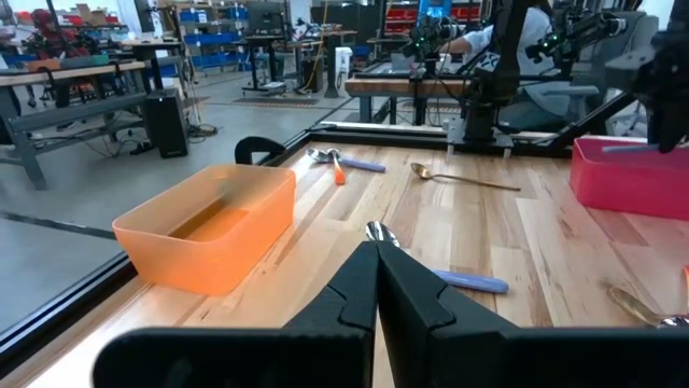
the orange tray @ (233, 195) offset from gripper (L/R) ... Left: 17.2 centimeters
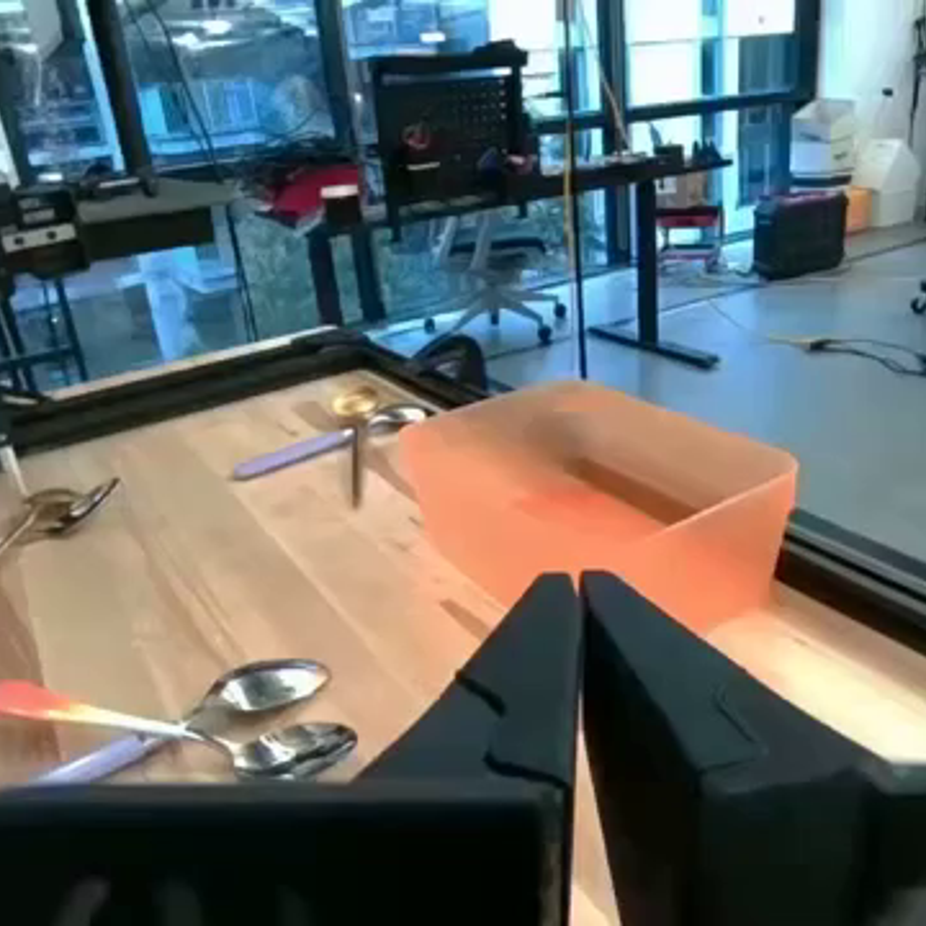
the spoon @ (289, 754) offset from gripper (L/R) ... Left: 9.4 centimeters
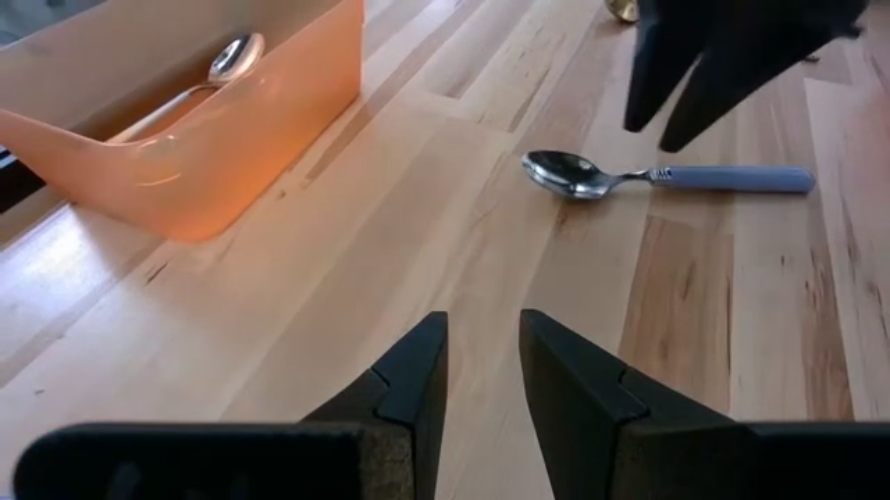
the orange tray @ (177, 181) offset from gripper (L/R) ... Left: 12.9 centimeters
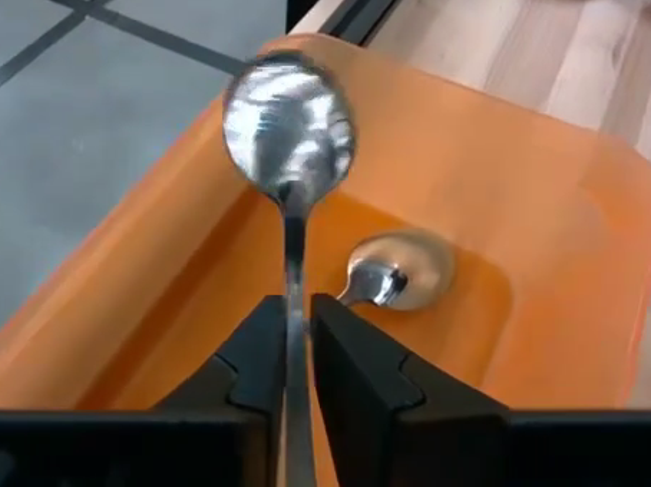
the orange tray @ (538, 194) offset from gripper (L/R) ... Right: 8.3 centimeters
